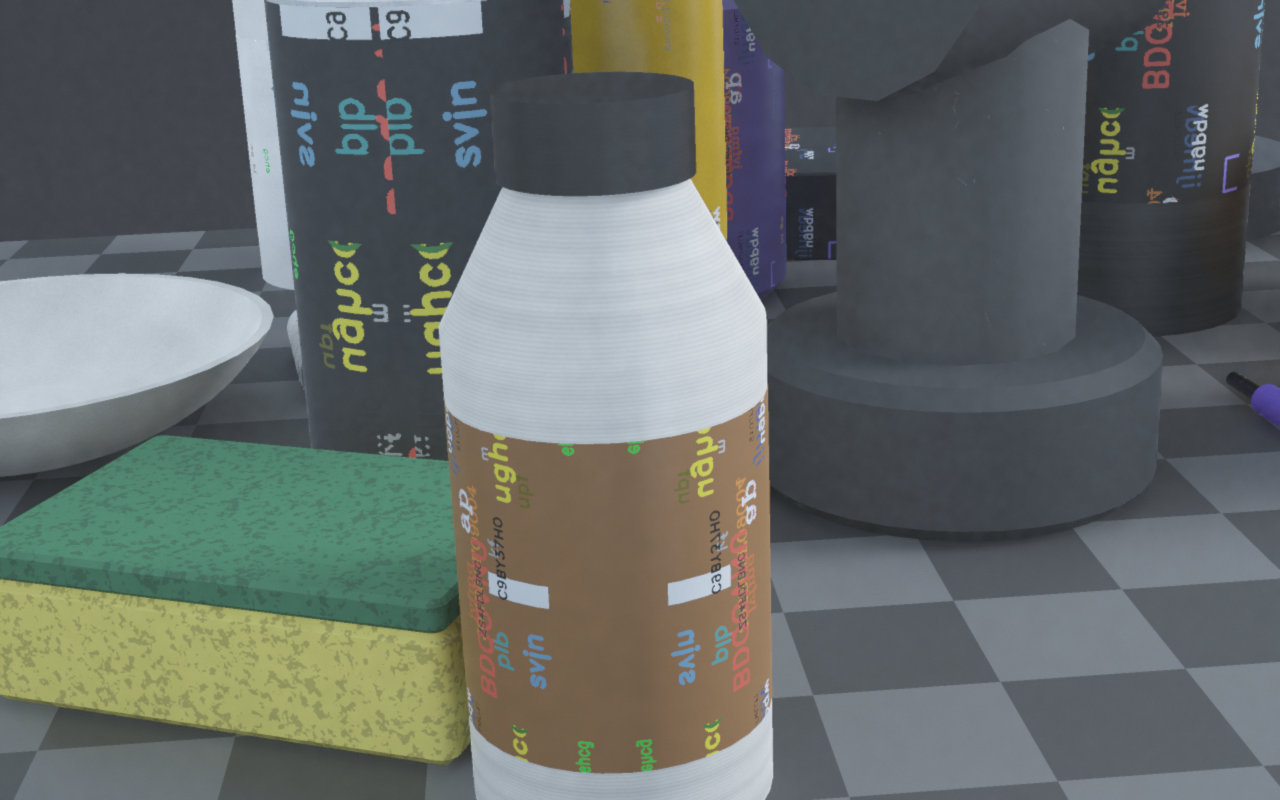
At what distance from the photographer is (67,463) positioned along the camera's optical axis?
0.431m

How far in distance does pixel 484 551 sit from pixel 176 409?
194 millimetres

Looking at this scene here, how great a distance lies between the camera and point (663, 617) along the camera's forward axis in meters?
0.257

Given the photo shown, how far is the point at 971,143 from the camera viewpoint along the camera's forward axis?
0.366 metres

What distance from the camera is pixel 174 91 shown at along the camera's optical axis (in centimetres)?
100.4

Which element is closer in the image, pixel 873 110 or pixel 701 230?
pixel 701 230

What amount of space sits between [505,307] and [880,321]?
15.6cm

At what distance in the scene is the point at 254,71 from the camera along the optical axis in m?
0.581

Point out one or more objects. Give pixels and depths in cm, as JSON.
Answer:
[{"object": "sponge", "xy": [245, 597], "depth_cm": 29.7}]

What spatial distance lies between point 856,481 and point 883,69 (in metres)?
0.088

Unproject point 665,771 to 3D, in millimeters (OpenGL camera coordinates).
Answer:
(4, -56, -265)

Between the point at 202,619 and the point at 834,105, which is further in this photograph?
the point at 834,105

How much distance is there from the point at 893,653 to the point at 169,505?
0.140 m

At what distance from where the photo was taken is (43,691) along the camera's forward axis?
32.0cm

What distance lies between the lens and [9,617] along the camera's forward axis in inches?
12.47

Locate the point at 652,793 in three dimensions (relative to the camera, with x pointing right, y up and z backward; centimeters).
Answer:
(0.2, -6.0, -26.6)

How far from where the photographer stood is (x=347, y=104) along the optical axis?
0.359m
